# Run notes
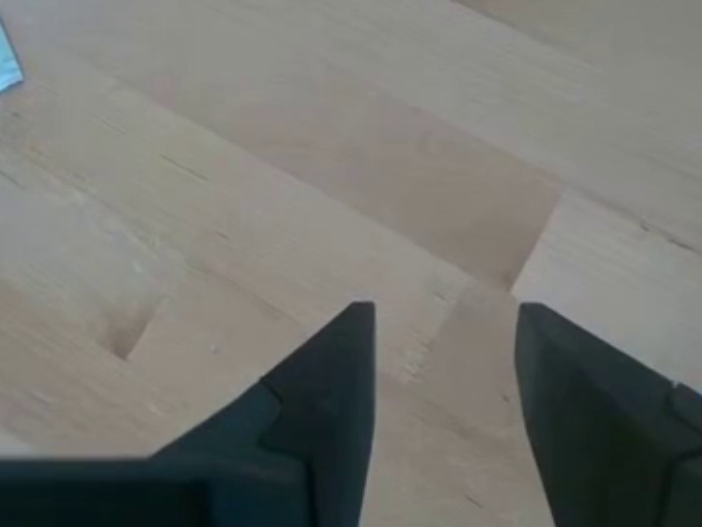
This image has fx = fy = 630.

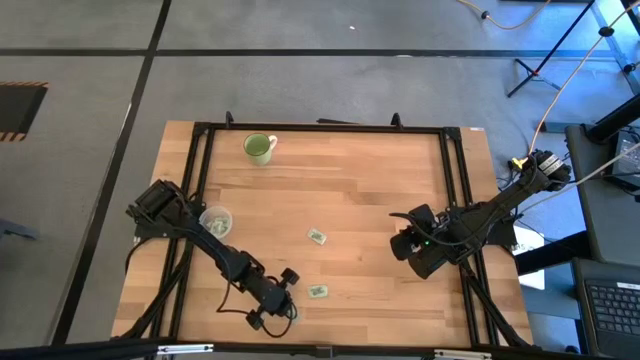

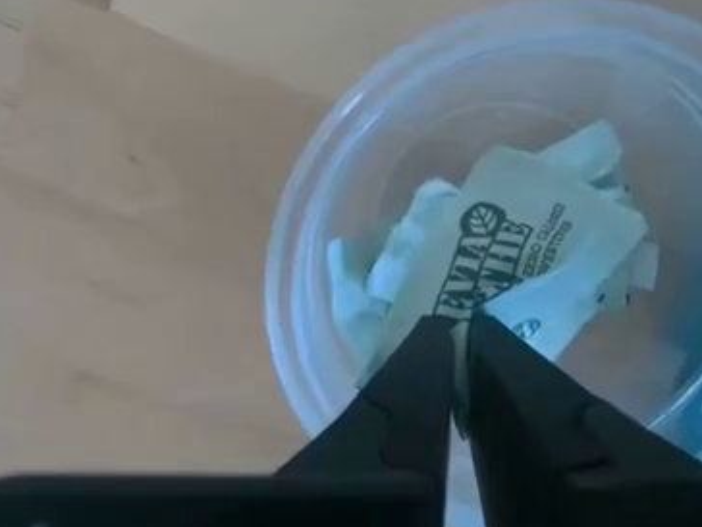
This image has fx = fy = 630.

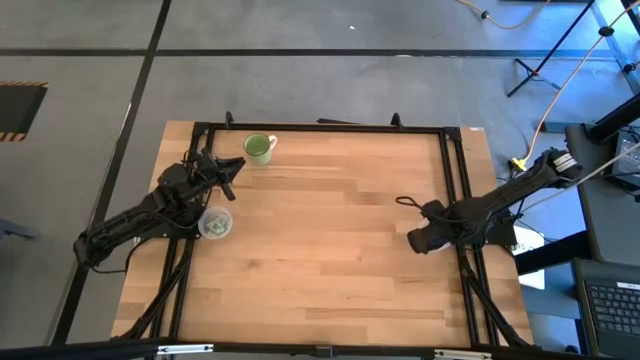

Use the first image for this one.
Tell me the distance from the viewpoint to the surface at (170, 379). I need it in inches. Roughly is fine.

10 inches.

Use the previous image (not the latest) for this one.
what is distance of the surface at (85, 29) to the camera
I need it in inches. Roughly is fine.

6 inches.

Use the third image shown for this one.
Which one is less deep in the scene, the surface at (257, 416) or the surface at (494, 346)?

The surface at (494, 346).

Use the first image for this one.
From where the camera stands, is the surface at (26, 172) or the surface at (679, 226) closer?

The surface at (679, 226).

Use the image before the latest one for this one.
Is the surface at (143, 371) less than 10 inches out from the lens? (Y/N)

Y.

